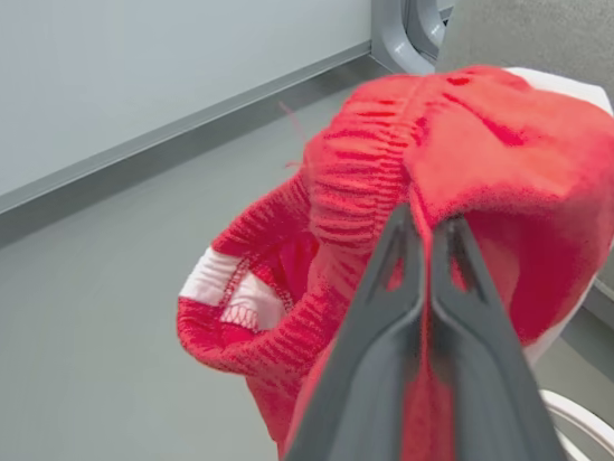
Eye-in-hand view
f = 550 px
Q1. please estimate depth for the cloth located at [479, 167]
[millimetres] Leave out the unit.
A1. 115

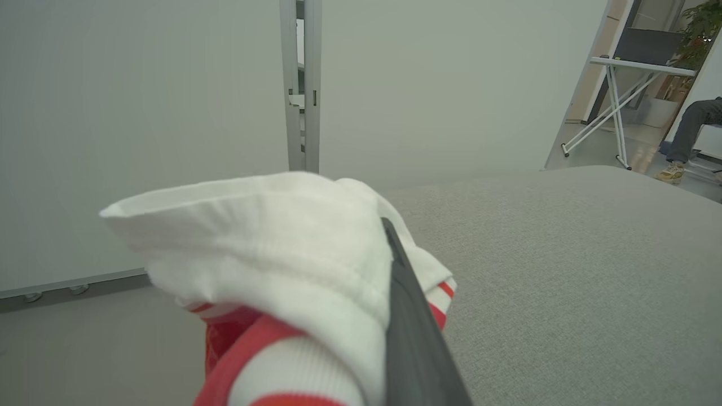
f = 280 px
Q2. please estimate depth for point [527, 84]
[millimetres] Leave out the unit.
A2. 867

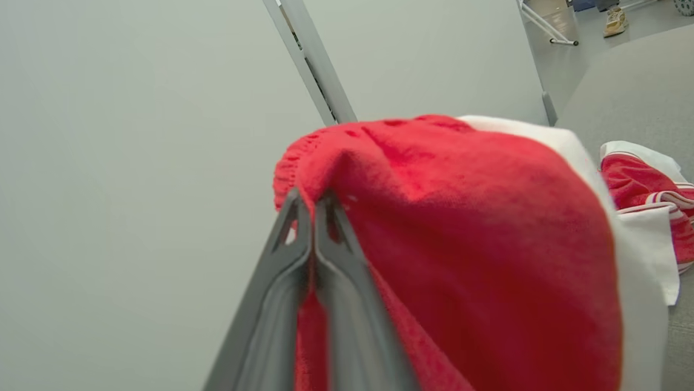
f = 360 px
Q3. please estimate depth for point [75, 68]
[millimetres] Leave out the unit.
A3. 424

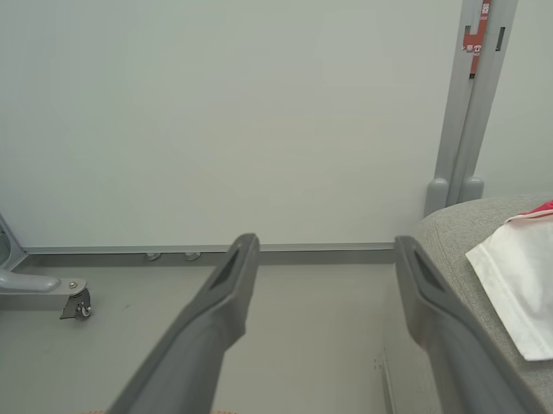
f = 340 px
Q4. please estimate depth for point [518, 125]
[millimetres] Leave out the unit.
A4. 584

